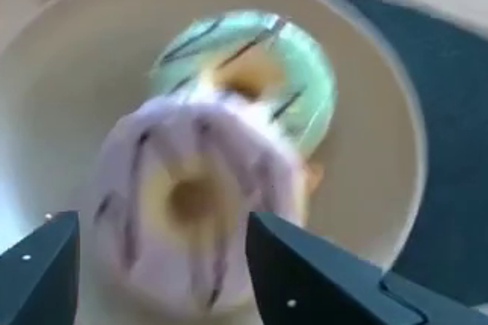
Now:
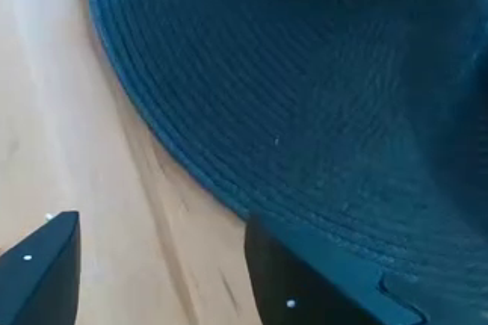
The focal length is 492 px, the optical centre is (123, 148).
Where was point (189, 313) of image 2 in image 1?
out of view
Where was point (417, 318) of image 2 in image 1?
on the gripper
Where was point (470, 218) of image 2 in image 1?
out of view
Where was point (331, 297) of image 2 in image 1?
on the gripper
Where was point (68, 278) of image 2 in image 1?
on the gripper
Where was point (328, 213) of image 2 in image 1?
out of view
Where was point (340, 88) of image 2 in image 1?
out of view
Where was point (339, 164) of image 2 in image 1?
out of view
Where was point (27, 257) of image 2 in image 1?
on the gripper
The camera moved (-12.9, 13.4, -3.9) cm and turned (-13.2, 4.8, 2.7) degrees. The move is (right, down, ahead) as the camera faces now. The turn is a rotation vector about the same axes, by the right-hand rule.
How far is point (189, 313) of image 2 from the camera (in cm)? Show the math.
Match in image 1: out of view, so can't triangulate
Depth ≈ 21.5 cm
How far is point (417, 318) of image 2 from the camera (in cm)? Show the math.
Match in image 1: it moves with the camera, so can't triangulate
Depth ≈ 6.0 cm
